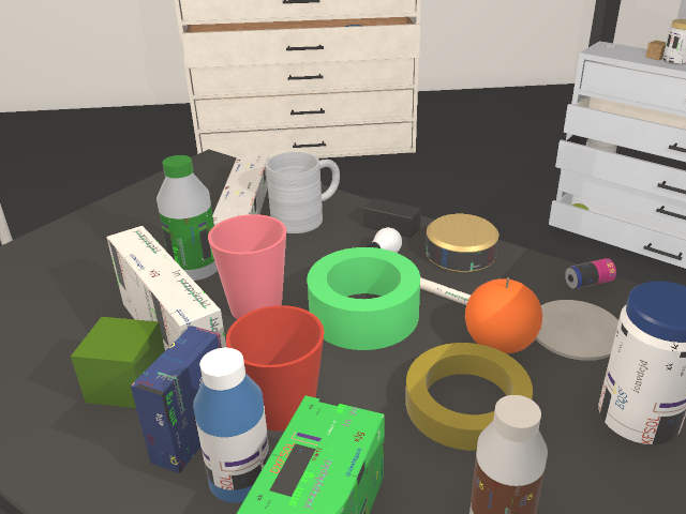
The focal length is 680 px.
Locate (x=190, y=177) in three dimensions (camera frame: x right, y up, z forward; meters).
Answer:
(-0.163, 0.085, 0.737)

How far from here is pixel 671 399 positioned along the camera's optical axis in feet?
1.72

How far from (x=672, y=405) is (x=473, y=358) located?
0.17m

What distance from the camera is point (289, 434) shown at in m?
0.49

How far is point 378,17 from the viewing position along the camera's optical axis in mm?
2492

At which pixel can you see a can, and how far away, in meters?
(461, 242), 0.770 meters

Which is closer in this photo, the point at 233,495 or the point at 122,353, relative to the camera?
the point at 233,495

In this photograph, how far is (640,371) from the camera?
0.52 m

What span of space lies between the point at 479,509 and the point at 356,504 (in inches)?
3.52

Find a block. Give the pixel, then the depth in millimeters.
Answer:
[116, 359], 587 millimeters

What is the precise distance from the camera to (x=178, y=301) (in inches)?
23.70

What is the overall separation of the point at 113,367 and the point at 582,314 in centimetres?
46.2

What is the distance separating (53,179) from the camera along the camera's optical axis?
8.715ft

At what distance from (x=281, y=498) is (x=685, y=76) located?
1.86 metres

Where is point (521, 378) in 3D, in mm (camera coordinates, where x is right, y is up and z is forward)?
(158, -108, 595)

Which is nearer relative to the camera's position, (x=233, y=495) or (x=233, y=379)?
(x=233, y=379)

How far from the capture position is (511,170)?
2629 mm

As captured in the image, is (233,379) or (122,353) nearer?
(233,379)

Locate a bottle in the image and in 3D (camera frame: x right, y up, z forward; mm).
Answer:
(509, 459), at (109, -133, 442)

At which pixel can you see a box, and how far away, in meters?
[173,398], 0.520 meters

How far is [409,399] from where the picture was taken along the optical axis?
22.97 inches
